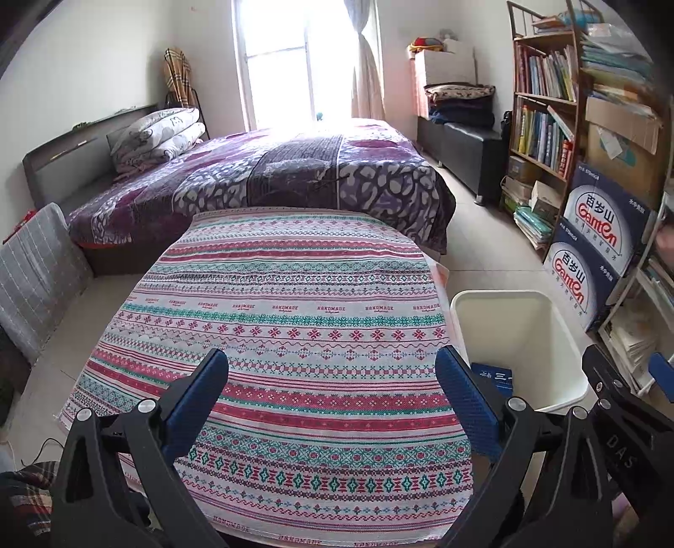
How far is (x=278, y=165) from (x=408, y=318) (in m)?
0.595

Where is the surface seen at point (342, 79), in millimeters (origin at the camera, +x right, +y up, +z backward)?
(105, 1990, -2034)

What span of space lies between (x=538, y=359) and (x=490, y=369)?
0.401 feet

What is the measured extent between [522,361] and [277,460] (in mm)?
491

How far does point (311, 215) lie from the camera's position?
0.615 metres

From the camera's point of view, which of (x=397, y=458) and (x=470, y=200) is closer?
(x=397, y=458)

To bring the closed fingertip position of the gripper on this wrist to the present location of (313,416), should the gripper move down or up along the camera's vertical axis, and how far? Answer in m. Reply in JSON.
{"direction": "down", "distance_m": 0.116}

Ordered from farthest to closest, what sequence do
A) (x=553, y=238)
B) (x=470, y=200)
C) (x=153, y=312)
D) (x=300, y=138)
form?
(x=470, y=200) → (x=300, y=138) → (x=553, y=238) → (x=153, y=312)

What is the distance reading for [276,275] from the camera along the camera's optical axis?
45.1 centimetres

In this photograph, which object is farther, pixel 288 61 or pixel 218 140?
pixel 288 61

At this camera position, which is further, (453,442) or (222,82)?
(222,82)

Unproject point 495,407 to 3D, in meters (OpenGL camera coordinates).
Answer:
(0.052, -0.041, -0.064)

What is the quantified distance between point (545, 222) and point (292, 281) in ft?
3.384

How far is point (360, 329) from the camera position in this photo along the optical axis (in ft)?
1.148

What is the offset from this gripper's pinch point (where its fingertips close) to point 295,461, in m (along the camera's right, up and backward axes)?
(-0.037, -0.151, -0.086)

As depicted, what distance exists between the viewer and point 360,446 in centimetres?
22.6

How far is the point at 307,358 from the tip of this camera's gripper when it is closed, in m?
0.201

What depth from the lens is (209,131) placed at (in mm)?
2330

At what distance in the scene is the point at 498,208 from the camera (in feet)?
3.903

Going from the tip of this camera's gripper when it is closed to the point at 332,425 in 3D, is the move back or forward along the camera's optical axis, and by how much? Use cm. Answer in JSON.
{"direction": "forward", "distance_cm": 11.7}

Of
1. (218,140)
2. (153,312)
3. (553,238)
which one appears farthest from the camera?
(218,140)

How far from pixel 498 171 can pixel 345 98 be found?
72.18 inches

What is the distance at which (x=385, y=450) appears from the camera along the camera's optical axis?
22.0cm

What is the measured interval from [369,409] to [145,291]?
1.581ft

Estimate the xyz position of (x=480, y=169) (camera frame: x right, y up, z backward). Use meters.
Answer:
(0.761, 0.564, -1.086)

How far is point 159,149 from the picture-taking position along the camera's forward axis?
4.246 ft

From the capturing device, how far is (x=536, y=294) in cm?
36.2
